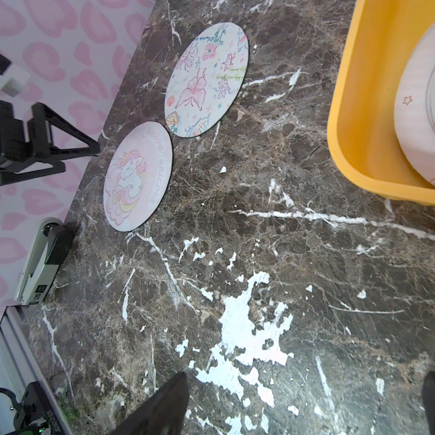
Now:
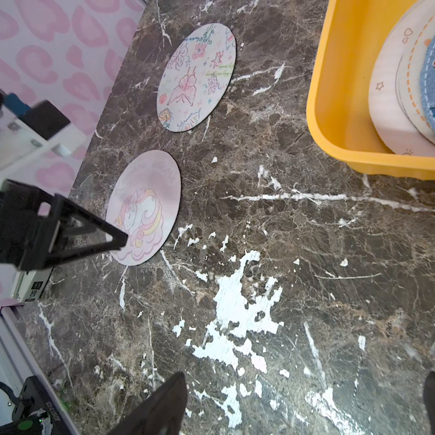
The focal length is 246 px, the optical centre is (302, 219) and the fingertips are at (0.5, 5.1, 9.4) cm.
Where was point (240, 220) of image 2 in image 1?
[249, 238]
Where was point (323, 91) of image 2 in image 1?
[345, 107]
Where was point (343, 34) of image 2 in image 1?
[368, 41]
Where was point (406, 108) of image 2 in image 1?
out of view
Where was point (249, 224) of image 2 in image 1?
[258, 242]
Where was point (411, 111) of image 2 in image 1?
out of view
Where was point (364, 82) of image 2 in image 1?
[390, 94]
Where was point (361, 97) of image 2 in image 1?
[386, 111]
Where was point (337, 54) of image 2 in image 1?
[361, 64]
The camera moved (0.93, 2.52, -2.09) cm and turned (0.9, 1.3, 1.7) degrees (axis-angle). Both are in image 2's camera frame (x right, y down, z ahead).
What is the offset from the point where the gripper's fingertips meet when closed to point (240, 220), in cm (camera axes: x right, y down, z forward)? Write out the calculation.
Match in image 1: (249, 238)
Lens distortion: small, but non-square pixels can throw off triangulation
Estimated depth ≈ 30.9 cm
Right of the camera = (x - centre x) × depth / focal length = (240 - 302) × 30.9 / 246 = -7.8 cm
Down from the camera = (y - centre y) × depth / focal length = (220 - 219) × 30.9 / 246 = 0.1 cm
Offset = (right, down, depth) - fingertips = (-7.8, 0.1, 30.9) - (0.5, 5.1, 9.4) = (-8.3, -5.0, 21.5) cm
Between the fingers? no
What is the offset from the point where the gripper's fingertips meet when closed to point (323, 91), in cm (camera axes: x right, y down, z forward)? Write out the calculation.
Match in image 1: (345, 107)
Lens distortion: small, but non-square pixels can throw off triangulation
Estimated depth ≈ 21.7 cm
Right of the camera ≈ 1.9 cm
Down from the camera ≈ -10.5 cm
Offset = (right, down, depth) - fingertips = (1.9, -10.5, 21.7) - (0.5, 5.1, 9.4) = (1.4, -15.6, 12.3) cm
Between the fingers? no
